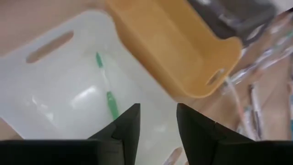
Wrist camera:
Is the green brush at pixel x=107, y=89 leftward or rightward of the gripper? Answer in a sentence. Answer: In the photo, the green brush at pixel x=107, y=89 is found to the left of the gripper.
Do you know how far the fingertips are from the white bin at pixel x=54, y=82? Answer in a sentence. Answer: The white bin at pixel x=54, y=82 is located 6.5 in from the end effector's fingertips.
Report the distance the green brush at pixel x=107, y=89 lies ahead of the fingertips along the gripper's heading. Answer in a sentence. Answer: The forward distance from the fingertips along the gripper's pointing direction to the green brush at pixel x=107, y=89 is 4.4 in.
